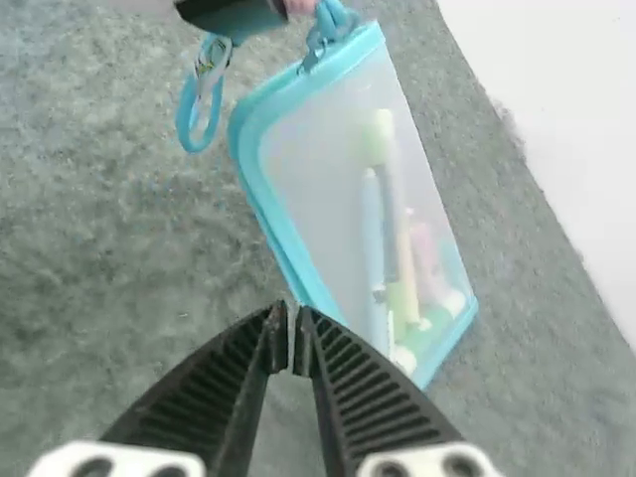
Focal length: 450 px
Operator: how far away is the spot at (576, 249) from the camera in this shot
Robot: 438 mm
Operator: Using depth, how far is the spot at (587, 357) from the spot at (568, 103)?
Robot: 229 mm
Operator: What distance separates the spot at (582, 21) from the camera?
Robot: 406 mm
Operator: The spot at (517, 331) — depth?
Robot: 366 mm
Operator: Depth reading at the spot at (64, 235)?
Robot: 241 mm
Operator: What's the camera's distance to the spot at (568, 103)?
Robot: 418 mm
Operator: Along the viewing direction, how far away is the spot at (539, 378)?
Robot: 359 mm
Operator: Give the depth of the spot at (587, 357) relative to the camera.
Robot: 393 mm
